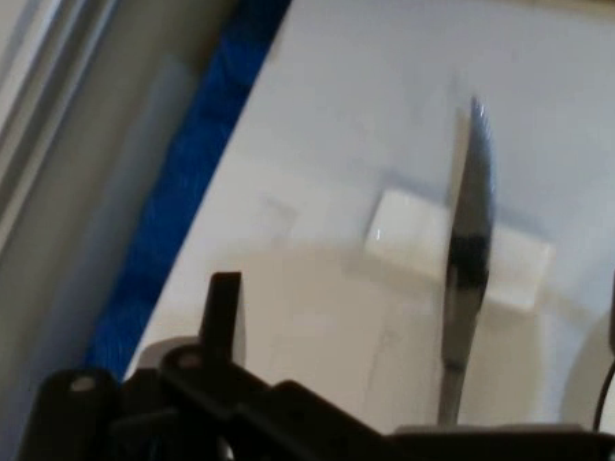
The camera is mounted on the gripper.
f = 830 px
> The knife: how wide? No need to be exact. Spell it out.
Two centimetres.
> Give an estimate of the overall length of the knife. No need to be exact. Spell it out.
Fourteen centimetres.
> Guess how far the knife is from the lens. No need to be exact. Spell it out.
Thirty-six centimetres.
